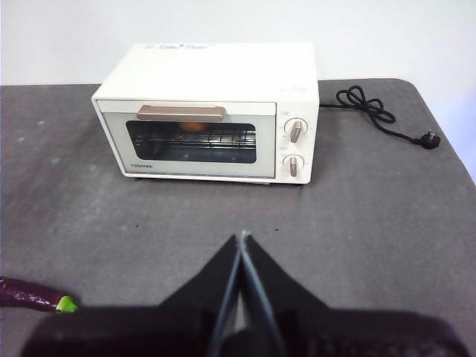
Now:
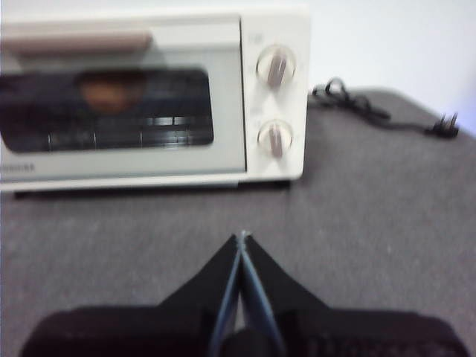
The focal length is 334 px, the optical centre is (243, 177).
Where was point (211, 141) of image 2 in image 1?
[254, 161]
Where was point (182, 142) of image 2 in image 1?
[237, 160]
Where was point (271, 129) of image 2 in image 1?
[291, 159]
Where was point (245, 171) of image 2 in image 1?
[274, 177]
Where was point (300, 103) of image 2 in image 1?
[309, 146]
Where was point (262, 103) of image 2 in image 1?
[287, 144]
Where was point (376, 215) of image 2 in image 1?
[352, 212]
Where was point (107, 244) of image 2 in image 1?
[194, 216]
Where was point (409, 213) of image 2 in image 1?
[372, 213]
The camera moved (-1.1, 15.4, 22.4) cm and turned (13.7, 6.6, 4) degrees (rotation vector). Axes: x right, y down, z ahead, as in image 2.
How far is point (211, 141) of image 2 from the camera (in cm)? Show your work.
Same point in image 1: (254, 161)
Lens distortion: small
With the camera's turn undone = (254, 161) rotated by (-13.7, -6.6, -4) degrees = (217, 242)
Shift in y = 242 - 141 = 101 px
Pixels from centre = 242 - 177 = 65 px
Depth = (focal length * move down - pixels from centre * move ahead) / shift = (334 * 15.4 - 65 * 22.4) / 101 = (5143.6 - 1456) / 101 = 3687.6 / 101 = 36.5 cm
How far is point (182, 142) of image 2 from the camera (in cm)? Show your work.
Same point in image 1: (237, 160)
Lens distortion: small
With the camera's turn undone = (237, 160) rotated by (-13.7, -6.6, -4) degrees = (199, 243)
Shift in y = 243 - 142 = 101 px
Pixels from centre = 243 - 177 = 66 px
Depth = (focal length * move down - pixels from centre * move ahead) / shift = (334 * 15.4 - 66 * 22.4) / 101 = (5143.6 - 1478.4) / 101 = 3665.2 / 101 = 36.3 cm
